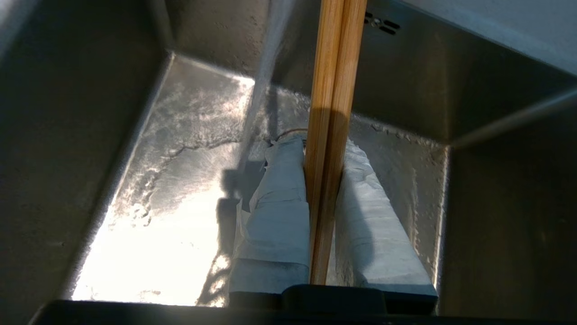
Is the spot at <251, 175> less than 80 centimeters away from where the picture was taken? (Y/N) Y.
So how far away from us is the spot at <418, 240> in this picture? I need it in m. 0.447 meters.
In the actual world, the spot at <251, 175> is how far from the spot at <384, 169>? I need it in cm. 21.1 centimeters.
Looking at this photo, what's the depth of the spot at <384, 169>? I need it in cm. 46.5 centimeters.
